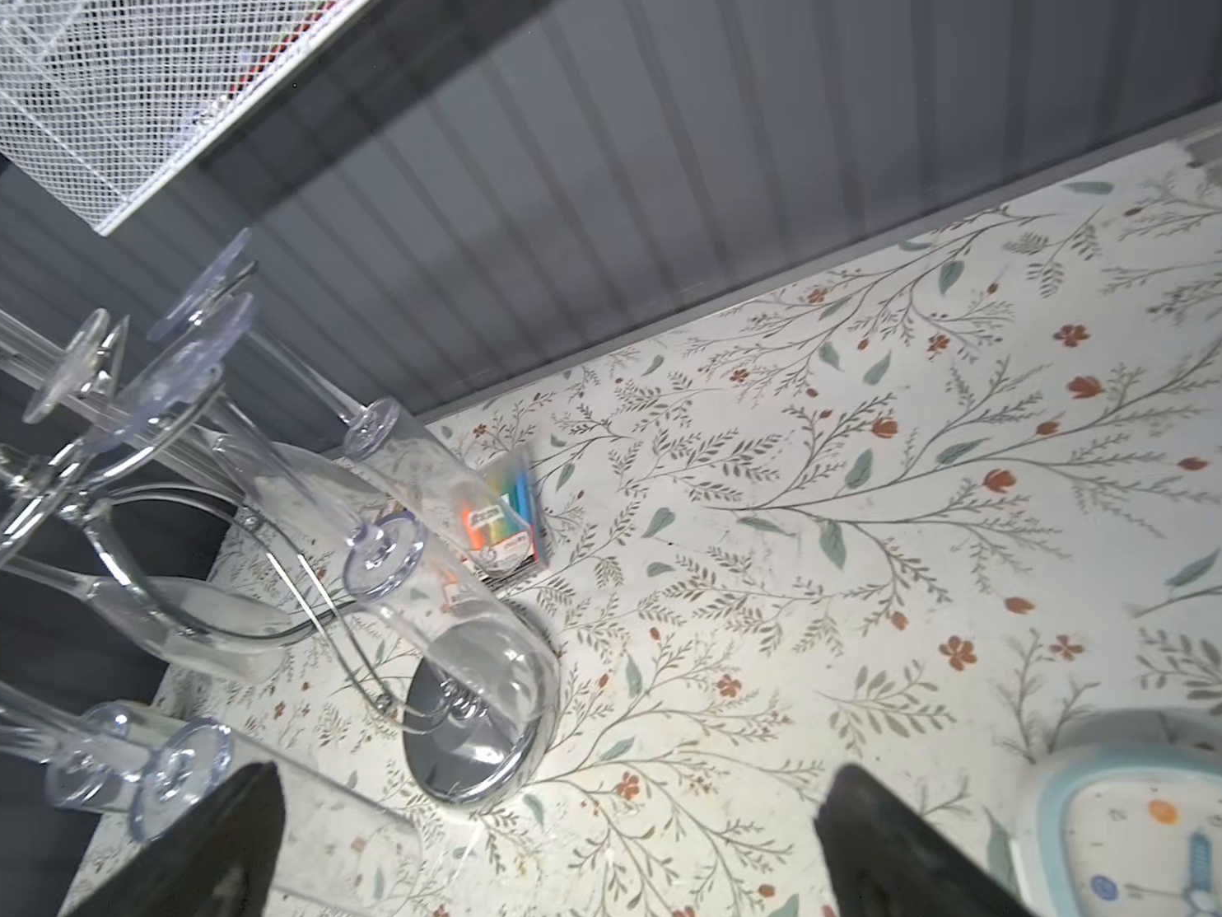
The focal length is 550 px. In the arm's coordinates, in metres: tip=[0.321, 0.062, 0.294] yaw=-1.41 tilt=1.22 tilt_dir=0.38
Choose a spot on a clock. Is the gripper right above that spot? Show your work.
Clock: pixel (1199, 881)
Going straight down, the gripper lands at: (825, 908)
Error right in the picture: about 0.140 m
Error up in the picture: about 0.001 m
Picture right, in the arm's axes = (cos(yaw), sin(yaw)) = (cos(-1.41), sin(-1.41)) = (0.160, -0.987)
Picture up, in the arm's axes = (-sin(yaw), cos(yaw)) = (0.987, 0.160)
Move = error right * picture right + error up * picture up = 0.140 * (0.160, -0.987) + 0.001 * (0.987, 0.160) = (0.023, -0.138) m
Goal = tip + move = (0.321, 0.062) + (0.023, -0.138) = (0.344, -0.076) m
Length of the move = sqrt(0.023^2 + (-0.138)^2) = 0.140 m
Lined up (within 0.02 m)? 0.140 >= 0.02, so no
